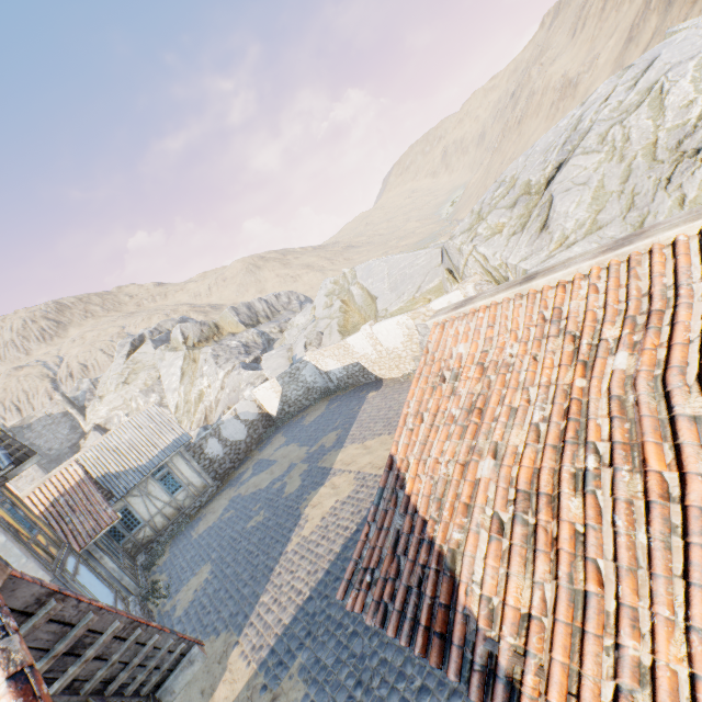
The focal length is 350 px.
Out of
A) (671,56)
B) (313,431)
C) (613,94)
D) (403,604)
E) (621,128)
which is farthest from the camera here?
(313,431)

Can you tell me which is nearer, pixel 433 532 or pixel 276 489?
pixel 433 532

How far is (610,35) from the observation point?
51.1m

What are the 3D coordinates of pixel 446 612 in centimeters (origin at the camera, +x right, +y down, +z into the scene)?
(83, 227, 304)

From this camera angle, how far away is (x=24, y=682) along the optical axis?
5.33 ft

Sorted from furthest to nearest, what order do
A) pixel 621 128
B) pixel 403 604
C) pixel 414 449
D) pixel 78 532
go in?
pixel 78 532, pixel 621 128, pixel 414 449, pixel 403 604

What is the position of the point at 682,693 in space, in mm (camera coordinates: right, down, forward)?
(1766, 1824, 1868)

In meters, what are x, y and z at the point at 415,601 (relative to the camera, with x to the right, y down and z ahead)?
(0.60, 2.36, 3.31)

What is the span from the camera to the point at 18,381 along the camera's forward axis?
7481 centimetres

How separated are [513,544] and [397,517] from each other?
146cm

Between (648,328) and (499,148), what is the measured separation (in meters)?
89.1

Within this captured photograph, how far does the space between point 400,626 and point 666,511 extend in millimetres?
2438

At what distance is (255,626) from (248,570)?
258cm

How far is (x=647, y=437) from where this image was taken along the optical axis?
2.62 m

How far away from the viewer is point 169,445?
20062 mm

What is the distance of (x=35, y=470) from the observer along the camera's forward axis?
41125 millimetres

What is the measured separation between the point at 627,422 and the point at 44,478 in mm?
20229

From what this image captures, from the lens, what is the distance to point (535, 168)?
45.2 ft

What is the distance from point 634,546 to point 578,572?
41 centimetres

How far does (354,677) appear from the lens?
21.2 feet

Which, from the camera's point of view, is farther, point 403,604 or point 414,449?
point 414,449

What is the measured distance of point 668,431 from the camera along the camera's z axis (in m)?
2.59

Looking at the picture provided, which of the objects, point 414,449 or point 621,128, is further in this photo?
point 621,128
